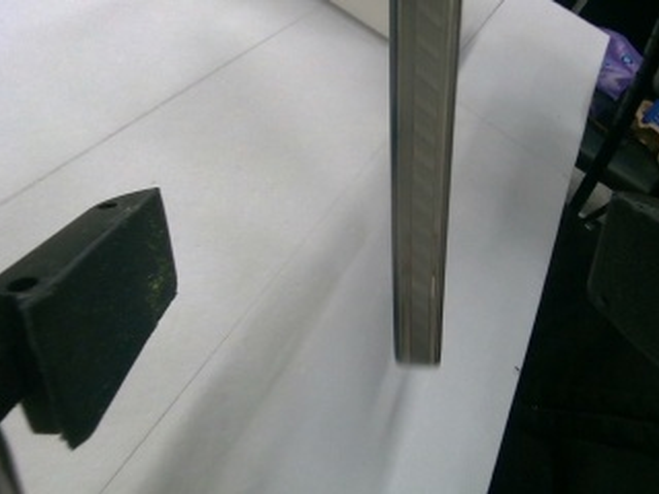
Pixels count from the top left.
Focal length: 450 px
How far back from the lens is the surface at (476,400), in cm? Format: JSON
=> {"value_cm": 17.7}
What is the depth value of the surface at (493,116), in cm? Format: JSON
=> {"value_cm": 29.1}
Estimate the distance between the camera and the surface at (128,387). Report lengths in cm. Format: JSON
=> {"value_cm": 14.4}
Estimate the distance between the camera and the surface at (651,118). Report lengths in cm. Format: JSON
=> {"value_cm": 80.0}
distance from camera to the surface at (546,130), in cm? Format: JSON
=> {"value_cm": 30.3}
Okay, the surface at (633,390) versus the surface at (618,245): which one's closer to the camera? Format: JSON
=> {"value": "surface at (618,245)"}
